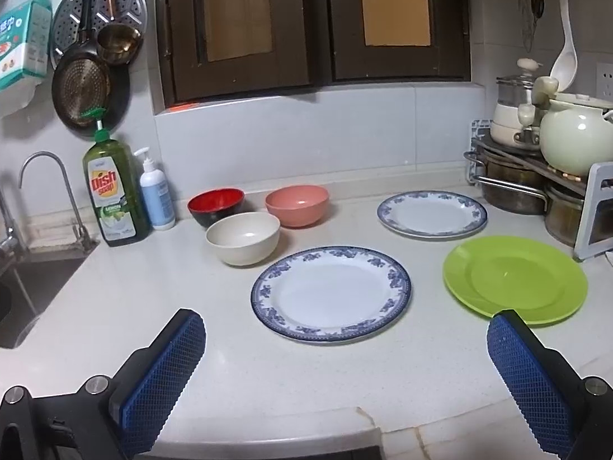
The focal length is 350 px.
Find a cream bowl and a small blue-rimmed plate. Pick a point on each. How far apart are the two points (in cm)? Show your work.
Cream bowl: at (243, 231), depth ≈ 58.5 cm
Small blue-rimmed plate: at (330, 292), depth ≈ 45.4 cm
Gap across the image ≈ 17.4 cm
Depth gap = 58.5 - 45.4 = 13.1 cm
Straight-line distance = √(gap across the image² + depth gap²) = √(17.4² + 13.1²) = 21.8 cm
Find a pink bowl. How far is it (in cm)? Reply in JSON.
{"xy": [292, 214], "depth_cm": 60.8}
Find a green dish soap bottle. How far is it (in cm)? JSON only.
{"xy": [112, 188], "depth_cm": 56.4}
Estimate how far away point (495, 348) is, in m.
0.102
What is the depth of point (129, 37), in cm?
53.2
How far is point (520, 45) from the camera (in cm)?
68.1
